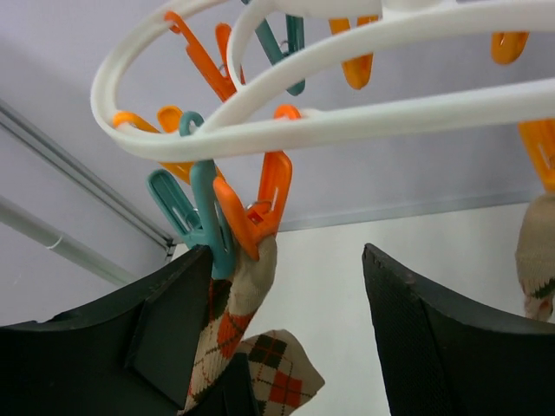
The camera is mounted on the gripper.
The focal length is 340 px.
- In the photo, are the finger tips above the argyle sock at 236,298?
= yes
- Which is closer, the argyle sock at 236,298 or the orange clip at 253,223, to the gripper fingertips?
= orange clip
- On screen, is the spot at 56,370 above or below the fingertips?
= below
